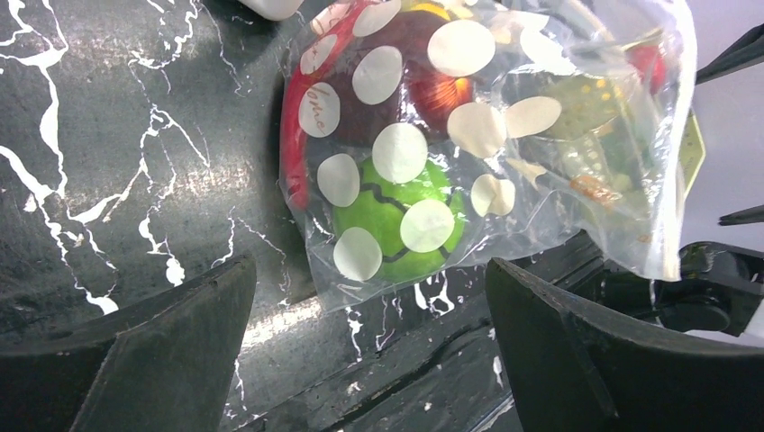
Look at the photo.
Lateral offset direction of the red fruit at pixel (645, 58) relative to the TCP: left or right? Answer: right
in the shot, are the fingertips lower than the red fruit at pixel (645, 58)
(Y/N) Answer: Y
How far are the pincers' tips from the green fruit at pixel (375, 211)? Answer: 57 millimetres
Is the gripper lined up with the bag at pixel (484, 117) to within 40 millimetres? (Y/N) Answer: N
